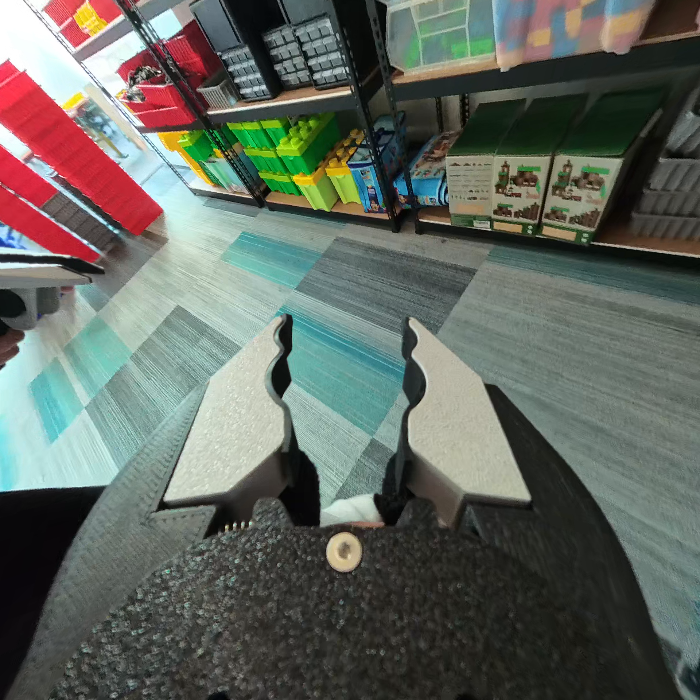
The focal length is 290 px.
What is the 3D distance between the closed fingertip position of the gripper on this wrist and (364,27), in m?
1.486

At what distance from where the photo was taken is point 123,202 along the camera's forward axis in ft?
9.583

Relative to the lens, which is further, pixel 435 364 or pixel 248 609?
pixel 435 364

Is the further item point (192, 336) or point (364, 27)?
point (192, 336)

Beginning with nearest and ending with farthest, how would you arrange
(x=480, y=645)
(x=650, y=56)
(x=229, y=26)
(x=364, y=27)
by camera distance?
(x=480, y=645) < (x=650, y=56) < (x=364, y=27) < (x=229, y=26)

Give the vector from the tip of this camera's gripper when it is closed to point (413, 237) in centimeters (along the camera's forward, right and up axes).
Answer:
(149.0, 35.5, 61.2)

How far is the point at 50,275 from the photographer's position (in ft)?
0.824

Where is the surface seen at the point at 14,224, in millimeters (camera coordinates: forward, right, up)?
(2712, -3103, 1163)

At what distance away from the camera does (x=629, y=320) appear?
105.6 centimetres

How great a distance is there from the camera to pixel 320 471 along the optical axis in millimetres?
1201

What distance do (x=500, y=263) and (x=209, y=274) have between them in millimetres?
1976

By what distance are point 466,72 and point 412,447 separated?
1289mm

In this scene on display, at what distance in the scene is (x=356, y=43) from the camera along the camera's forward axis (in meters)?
1.070

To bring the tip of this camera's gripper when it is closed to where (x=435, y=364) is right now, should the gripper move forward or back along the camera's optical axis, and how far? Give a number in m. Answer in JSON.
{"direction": "back", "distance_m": 0.052}

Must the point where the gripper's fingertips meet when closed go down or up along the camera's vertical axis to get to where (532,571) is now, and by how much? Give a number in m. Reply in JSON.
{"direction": "down", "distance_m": 0.051}

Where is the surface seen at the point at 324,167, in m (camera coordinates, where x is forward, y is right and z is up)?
(1.715, -0.150, 1.068)

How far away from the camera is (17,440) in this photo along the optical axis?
6.906 ft

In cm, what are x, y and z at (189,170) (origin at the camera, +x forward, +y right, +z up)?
(353.2, -192.7, 215.5)

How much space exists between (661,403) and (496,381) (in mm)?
462

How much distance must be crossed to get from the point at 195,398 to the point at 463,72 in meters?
1.295

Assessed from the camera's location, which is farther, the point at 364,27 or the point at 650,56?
the point at 364,27

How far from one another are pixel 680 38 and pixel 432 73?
0.623 metres

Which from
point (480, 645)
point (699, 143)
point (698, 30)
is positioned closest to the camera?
point (480, 645)

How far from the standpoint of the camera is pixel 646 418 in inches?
35.78

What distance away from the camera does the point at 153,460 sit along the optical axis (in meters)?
0.069

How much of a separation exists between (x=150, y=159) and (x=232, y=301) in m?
3.825

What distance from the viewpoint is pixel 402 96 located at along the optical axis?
109.2 cm
